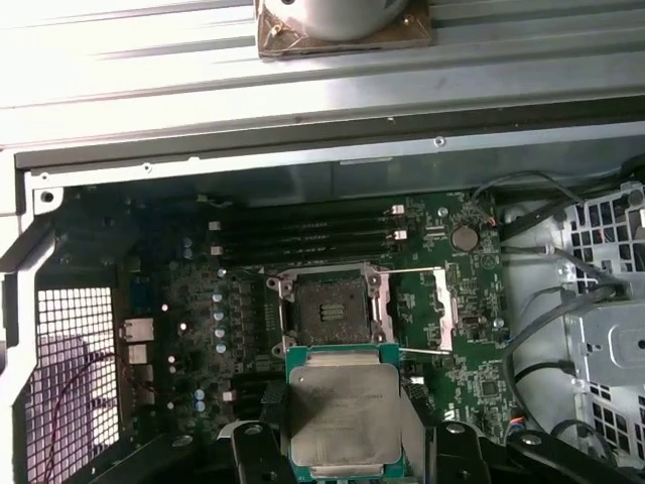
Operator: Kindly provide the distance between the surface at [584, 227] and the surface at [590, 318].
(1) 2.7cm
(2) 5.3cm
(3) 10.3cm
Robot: 3
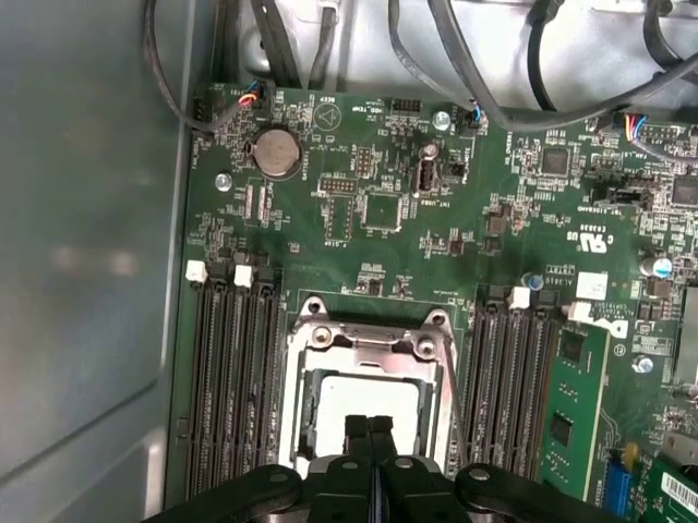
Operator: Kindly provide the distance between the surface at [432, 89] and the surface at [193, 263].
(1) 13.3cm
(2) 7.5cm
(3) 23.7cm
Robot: 1
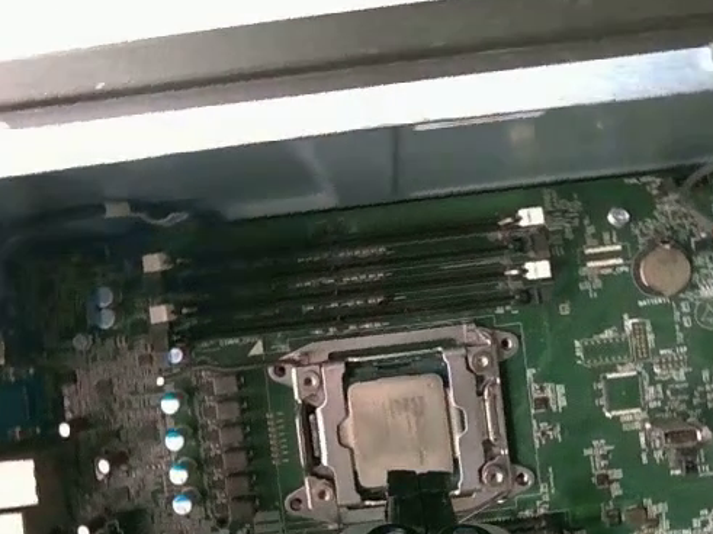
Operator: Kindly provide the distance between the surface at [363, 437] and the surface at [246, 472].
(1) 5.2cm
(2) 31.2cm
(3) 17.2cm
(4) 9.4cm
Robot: 1
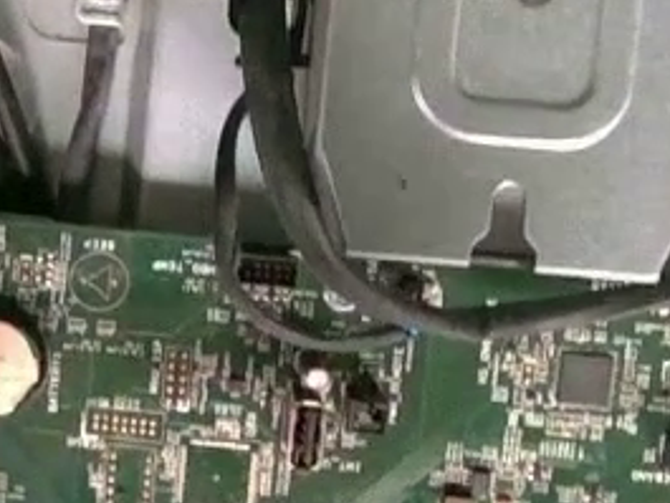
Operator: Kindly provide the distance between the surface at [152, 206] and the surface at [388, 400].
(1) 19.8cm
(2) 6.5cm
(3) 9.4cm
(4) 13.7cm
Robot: 2
